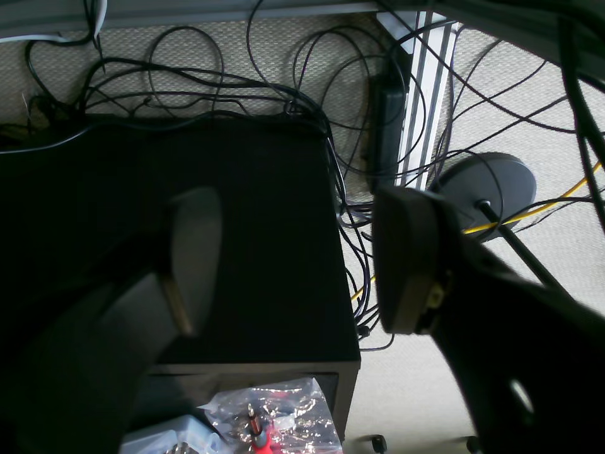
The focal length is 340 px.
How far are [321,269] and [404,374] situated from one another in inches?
33.48

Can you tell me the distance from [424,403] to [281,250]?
103.6 cm

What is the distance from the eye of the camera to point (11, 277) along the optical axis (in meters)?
0.301

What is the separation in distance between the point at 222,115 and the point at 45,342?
0.613m

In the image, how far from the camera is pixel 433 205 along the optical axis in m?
0.088

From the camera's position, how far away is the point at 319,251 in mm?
326

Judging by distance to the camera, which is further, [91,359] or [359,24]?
[359,24]

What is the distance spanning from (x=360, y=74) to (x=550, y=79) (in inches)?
13.19

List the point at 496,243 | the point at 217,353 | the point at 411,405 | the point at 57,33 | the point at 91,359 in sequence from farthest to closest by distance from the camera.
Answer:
the point at 411,405
the point at 496,243
the point at 57,33
the point at 217,353
the point at 91,359

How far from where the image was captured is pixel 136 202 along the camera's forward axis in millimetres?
396

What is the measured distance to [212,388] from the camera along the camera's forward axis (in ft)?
0.835

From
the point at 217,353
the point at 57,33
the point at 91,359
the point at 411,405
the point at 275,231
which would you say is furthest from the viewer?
the point at 411,405

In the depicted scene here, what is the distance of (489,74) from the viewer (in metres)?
0.589

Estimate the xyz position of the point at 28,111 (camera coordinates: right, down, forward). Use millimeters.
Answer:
(-491, -206, 614)

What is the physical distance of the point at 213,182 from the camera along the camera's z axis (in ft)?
1.414

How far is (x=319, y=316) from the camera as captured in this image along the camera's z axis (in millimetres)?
265

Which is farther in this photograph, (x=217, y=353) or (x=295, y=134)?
(x=295, y=134)

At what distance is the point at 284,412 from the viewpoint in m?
0.272

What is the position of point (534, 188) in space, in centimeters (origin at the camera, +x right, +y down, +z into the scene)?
(47.6, -7.8, 69.5)

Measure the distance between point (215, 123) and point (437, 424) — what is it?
1212 mm

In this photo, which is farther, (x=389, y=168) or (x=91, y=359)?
(x=389, y=168)

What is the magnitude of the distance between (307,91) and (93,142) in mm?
355

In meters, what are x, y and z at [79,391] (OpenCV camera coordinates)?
(-0.040, 0.030, 0.062)
